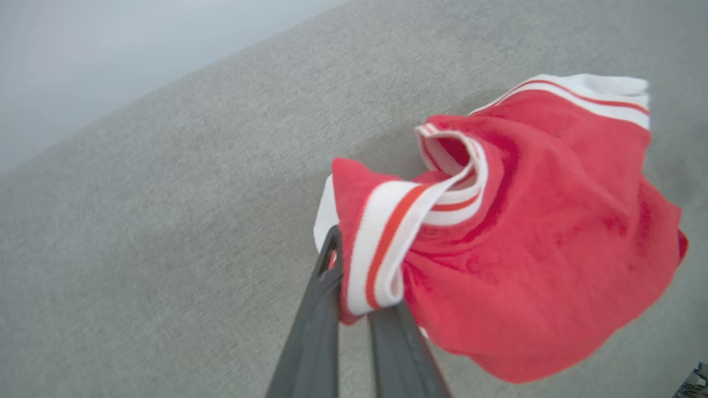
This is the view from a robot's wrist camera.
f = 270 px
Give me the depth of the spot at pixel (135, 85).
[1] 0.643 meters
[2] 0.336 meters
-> [2] 0.336 meters
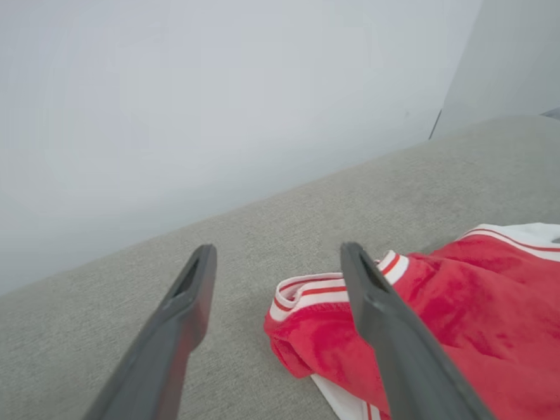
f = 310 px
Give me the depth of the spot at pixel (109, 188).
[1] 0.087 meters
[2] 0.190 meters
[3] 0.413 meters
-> [3] 0.413 meters
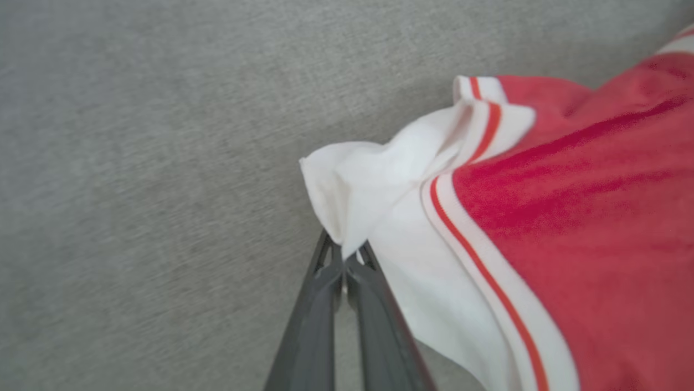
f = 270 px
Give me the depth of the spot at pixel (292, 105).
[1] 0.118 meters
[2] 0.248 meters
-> [1] 0.118 meters
